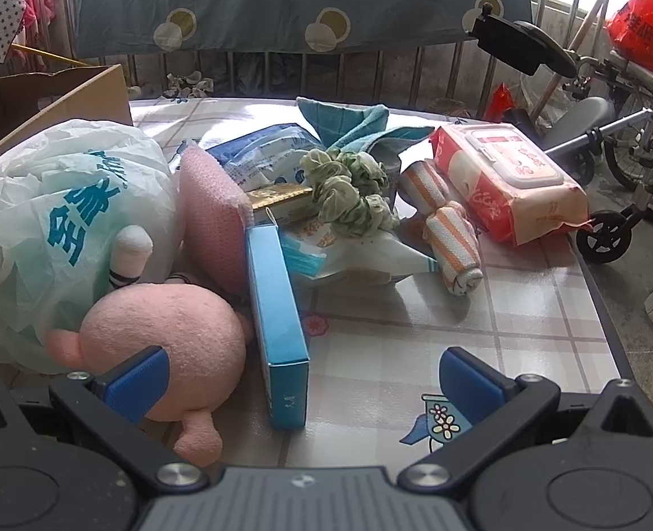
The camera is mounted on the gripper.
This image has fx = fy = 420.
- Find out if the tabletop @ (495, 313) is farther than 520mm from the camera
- No
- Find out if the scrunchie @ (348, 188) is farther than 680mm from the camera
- No
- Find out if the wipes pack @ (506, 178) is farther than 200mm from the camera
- Yes
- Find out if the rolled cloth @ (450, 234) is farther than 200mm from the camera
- Yes
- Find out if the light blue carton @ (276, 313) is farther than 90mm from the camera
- Yes
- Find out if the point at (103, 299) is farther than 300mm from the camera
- No
